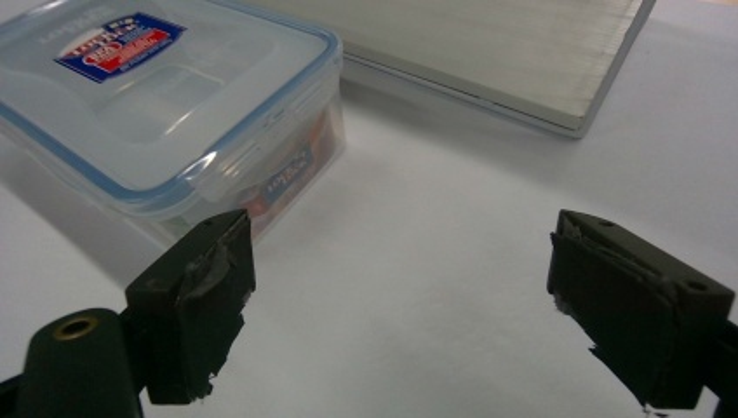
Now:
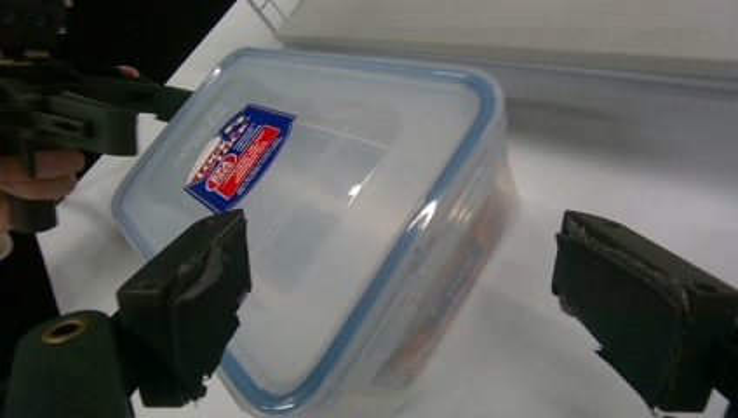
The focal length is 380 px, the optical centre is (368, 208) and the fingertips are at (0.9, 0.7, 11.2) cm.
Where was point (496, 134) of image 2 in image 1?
[334, 67]
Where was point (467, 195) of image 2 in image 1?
[307, 95]
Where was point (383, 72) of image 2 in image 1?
[263, 16]
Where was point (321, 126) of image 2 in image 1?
[207, 38]
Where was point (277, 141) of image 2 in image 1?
[166, 41]
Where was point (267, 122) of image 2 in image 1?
[157, 27]
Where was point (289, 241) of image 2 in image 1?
[167, 104]
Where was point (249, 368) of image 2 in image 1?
[111, 177]
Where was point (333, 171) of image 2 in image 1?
[214, 66]
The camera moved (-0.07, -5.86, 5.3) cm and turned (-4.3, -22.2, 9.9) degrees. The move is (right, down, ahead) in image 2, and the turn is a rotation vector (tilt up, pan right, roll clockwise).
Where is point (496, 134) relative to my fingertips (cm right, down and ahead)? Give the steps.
Match in image 1: (334, 67)
Lens distortion: small
Corrected for the turn = (334, 67) rotated by (4.3, 22.2, -9.9) degrees = (457, 24)
Parallax in y = 24 − 134 = -110 px
Pixels from centre = 24 − 208 = -184 px
Depth = (focal length × move down − pixels from centre × move ahead) / parallax = (380 × (-5.86) − (-184) × 5.3) / (-110) = (-2226.8 − (-975.2)) / (-110) = -1251.6 / (-110) = 11.4 cm
Right of the camera = (x − centre x) × depth / focal length = (496 − 368) × 11.4 / 380 = 3.8 cm
Down from the camera = (y − centre y) × depth / focal length = (134 − 208) × 11.4 / 380 = -2.2 cm
Offset = (right, down, depth) − fingertips = (3.8, -2.2, 11.4) − (0.9, 0.7, 11.2) = (2.9, -2.9, 0.2) cm
Between the fingers? no
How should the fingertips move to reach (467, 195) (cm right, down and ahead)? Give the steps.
Match in image 1: (307, 95)
Lens distortion: small
Corrected for the turn = (307, 95) rotated by (4.3, 22.2, -9.9) degrees = (434, 62)
Parallax in y = 62 − 195 = -133 px
Pixels from centre = 62 − 208 = -146 px
Depth = (focal length × move down − pixels from centre × move ahead) / parallax = (380 × (-5.86) − (-146) × 5.3) / (-133) = (-2226.8 − (-773.8)) / (-133) = -1453 / (-133) = 10.9 cm
Right of the camera = (x − centre x) × depth / focal length = (467 − 368) × 10.9 / 380 = 2.8 cm
Down from the camera = (y − centre y) × depth / focal length = (195 − 208) × 10.9 / 380 = -0.4 cm
Offset = (right, down, depth) − fingertips = (2.8, -0.4, 10.9) − (0.9, 0.7, 11.2) = (1.9, -1.1, -0.3) cm
Between the fingers? maybe
